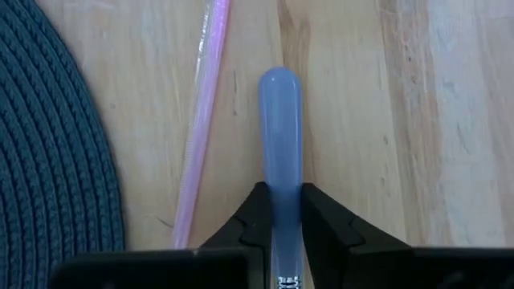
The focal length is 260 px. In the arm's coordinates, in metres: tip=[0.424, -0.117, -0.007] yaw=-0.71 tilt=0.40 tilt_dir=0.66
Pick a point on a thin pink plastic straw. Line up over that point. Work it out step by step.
Thin pink plastic straw: pixel (201, 128)
Where the gripper would land: (283, 192)
Error right in the image ≈ -0.033 m
Error up in the image ≈ 0.027 m
Image right, in the arm's axes = (cos(yaw), sin(yaw)) = (cos(-0.71), sin(-0.71)) = (0.758, -0.652)
Image up, in the arm's axes = (-sin(yaw), cos(yaw)) = (0.652, 0.758)
Move = error right × image right + error up × image up = -0.033 × (0.758, -0.652) + 0.027 × (0.652, 0.758) = (-0.007, 0.042) m
Target = tip + move = (0.424, -0.117) + (-0.007, 0.042) = (0.417, -0.075) m
Distance to move = √((-0.007)² + 0.042²) = 0.043 m
Lined up to begin with (within 0.02 m)? 0.043 ≥ 0.02, so no
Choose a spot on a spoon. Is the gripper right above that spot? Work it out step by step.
Spoon: pixel (280, 128)
Where the gripper would land: (283, 192)
Error right in the image ≈ -0.004 m
Error up in the image ≈ 0.025 m
Image right, in the arm's axes = (cos(yaw), sin(yaw)) = (cos(-0.71), sin(-0.71)) = (0.758, -0.652)
Image up, in the arm's axes = (-sin(yaw), cos(yaw)) = (0.652, 0.758)
Move = error right × image right + error up × image up = -0.004 × (0.758, -0.652) + 0.025 × (0.652, 0.758) = (0.013, 0.022) m
Target = tip + move = (0.424, -0.117) + (0.013, 0.022) = (0.437, -0.095) m
Distance to move = √(0.013² + 0.022²) = 0.026 m
Lined up (within 0.02 m)? 0.026 ≥ 0.02, so no
